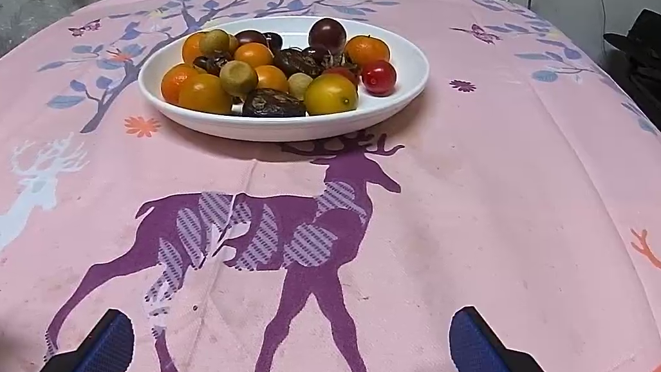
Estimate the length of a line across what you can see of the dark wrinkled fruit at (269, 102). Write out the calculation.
Real size ≈ 4.0 cm
Edge pixels: (244, 102), (302, 102)
Apparent size = 302 − 244 = 58 px
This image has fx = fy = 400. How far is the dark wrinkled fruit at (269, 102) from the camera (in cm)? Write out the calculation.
Distance = focal length × real size / apparent size = 400 × 4.0 / 58 = 27.6 cm
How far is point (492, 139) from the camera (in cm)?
27.5
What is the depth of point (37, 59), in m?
0.47
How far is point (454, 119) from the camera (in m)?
0.30
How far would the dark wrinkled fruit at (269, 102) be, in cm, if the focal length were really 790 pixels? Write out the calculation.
Distance = focal length × real size / apparent size = 790 × 4.0 / 58 = 54.5 cm
